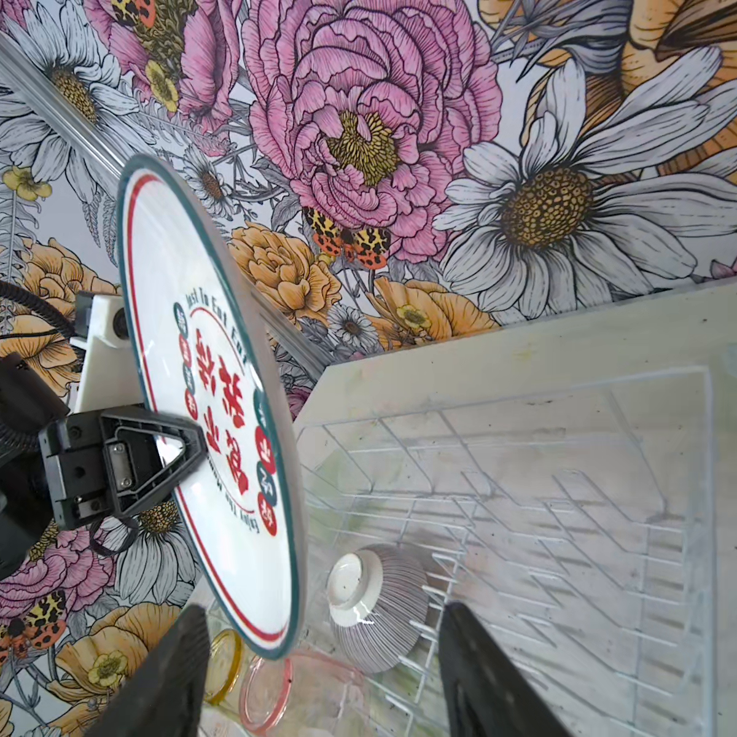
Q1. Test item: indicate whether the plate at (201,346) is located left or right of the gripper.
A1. The plate at (201,346) is positioned to the gripper's left.

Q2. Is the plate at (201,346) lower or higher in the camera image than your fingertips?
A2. In the camera image, the plate at (201,346) appears higher than the fingertips.

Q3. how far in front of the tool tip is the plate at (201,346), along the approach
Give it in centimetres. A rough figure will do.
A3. The forward offset of the plate at (201,346) from the gripper's fingertips along the tool axis is 12 cm.

